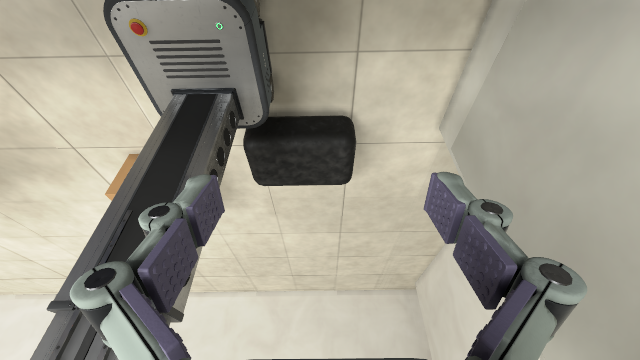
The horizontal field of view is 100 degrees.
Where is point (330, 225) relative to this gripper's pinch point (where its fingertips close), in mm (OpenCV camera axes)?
(82, 357, 2003)

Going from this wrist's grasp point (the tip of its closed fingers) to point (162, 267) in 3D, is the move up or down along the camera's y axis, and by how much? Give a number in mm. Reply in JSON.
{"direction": "down", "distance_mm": 23}

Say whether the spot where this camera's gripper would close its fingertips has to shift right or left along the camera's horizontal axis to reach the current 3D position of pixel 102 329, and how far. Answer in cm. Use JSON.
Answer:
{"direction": "left", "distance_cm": 6.3}

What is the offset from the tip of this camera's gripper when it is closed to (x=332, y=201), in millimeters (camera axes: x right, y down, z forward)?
(85, 145, 1741)

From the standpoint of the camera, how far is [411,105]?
1.27 meters

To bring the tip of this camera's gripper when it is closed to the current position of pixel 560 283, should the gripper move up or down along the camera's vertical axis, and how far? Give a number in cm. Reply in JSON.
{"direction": "down", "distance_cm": 2.3}

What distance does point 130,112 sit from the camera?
1.29m

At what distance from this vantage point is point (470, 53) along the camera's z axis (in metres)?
1.07

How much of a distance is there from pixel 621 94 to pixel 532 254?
43.6cm

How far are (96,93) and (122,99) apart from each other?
4.06 inches

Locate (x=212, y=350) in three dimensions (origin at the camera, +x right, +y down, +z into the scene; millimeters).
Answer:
(-1216, 1929, 3040)

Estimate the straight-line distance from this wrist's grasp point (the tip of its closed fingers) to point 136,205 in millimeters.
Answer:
648

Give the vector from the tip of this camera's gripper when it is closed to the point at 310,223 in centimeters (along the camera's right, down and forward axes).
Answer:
(-7.7, 33.7, 197.6)

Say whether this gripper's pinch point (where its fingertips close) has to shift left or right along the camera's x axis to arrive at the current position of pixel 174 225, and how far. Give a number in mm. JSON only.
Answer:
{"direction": "left", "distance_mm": 57}

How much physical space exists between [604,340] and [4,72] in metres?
2.14

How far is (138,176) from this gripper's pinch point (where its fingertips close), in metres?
0.71

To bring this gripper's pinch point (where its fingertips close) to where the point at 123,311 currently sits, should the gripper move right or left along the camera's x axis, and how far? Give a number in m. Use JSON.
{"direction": "left", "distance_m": 0.054}

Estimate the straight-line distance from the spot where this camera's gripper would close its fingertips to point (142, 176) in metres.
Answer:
0.70

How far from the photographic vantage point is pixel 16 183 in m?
1.70

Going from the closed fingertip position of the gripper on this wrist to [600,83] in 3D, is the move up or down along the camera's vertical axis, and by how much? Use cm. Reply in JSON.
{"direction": "up", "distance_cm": 20.6}
